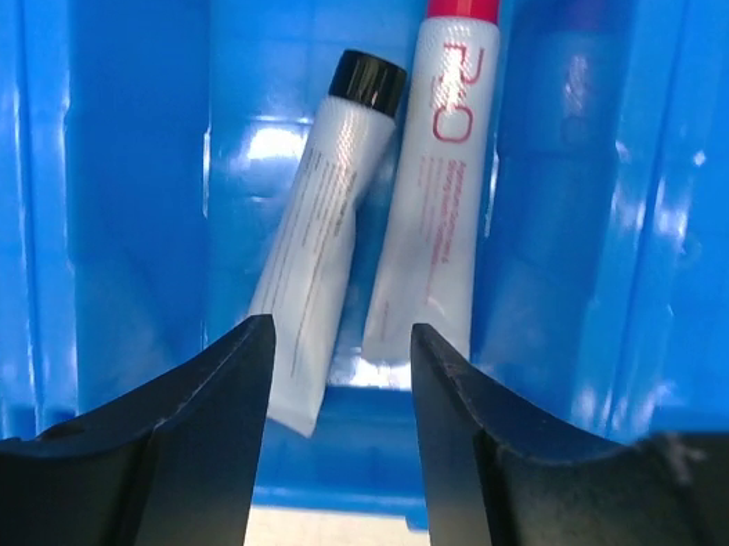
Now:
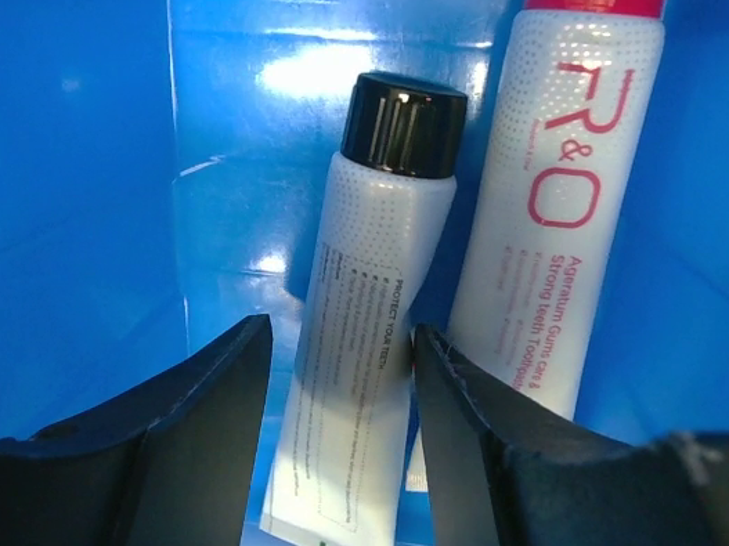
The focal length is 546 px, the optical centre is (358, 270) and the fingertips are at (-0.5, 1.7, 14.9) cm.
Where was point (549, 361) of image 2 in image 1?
[453, 238]
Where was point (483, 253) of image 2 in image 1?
[408, 161]
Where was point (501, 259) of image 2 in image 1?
[419, 164]
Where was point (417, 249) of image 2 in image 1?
[368, 154]
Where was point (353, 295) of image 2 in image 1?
[324, 180]
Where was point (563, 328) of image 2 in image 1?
[459, 213]
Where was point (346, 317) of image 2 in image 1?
[317, 195]
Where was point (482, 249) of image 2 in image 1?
[407, 158]
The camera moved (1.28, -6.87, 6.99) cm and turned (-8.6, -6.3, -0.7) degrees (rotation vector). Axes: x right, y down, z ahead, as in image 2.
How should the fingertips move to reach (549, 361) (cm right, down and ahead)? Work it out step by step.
Same point in image 1: (453, 238)
Lens distortion: small
Corrected for the turn = (453, 238) rotated by (8.6, 6.3, 0.7) degrees = (520, 154)
Disparity in y = 154 - 361 = -207 px
Pixels from centre = 154 - 270 = -116 px
Depth = (focal length * move down - pixels from centre * move ahead) / disparity = (546 * (-6.87) - (-116) * 6.99) / (-207) = (-3751.02 - (-810.84)) / (-207) = -2940.18 / (-207) = 14.2 cm
Right of the camera = (x - centre x) * depth / focal length = (549 - 358) * 14.2 / 546 = 5.0 cm
Down from the camera = (y - centre y) * depth / focal length = (361 - 270) * 14.2 / 546 = 2.4 cm
From the fingertips = (right, down, depth) - fingertips = (5.0, 2.4, 14.2) - (-0.5, 1.7, 14.9) = (5.5, 0.7, -0.7) cm
Is that point where the fingertips would close? no
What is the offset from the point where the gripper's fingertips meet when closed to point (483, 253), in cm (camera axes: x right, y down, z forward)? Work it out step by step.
Same point in image 1: (408, 161)
Lens distortion: small
Corrected for the turn = (408, 161) rotated by (8.6, 6.3, 0.7) degrees = (475, 71)
Disparity in y = 71 - 253 = -182 px
Pixels from centre = 71 - 270 = -199 px
Depth = (focal length * move down - pixels from centre * move ahead) / disparity = (546 * (-6.87) - (-199) * 6.99) / (-182) = (-3751.02 - (-1391.01)) / (-182) = -2360.01 / (-182) = 13.0 cm
Right of the camera = (x - centre x) * depth / focal length = (483 - 358) * 13.0 / 546 = 3.0 cm
Down from the camera = (y - centre y) * depth / focal length = (253 - 270) * 13.0 / 546 = -0.4 cm
From the fingertips = (right, down, depth) - fingertips = (3.0, -0.4, 13.0) - (-0.5, 1.7, 14.9) = (3.5, -2.1, -1.9) cm
Is that point where the fingertips would close? no
